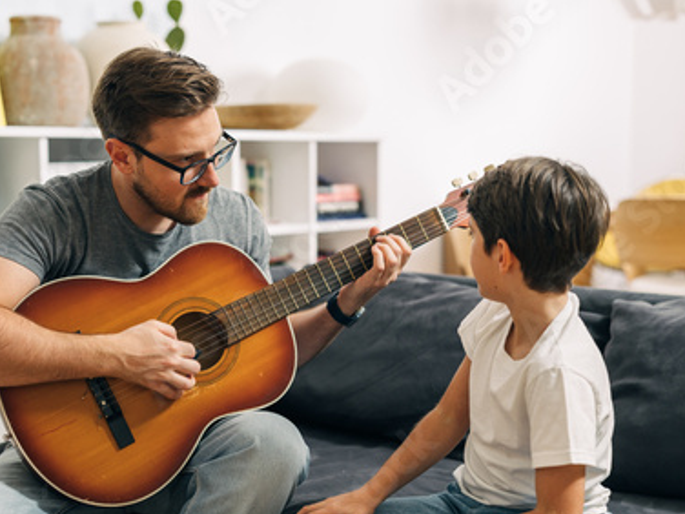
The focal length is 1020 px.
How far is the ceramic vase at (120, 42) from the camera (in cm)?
315.2
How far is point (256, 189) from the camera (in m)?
3.64
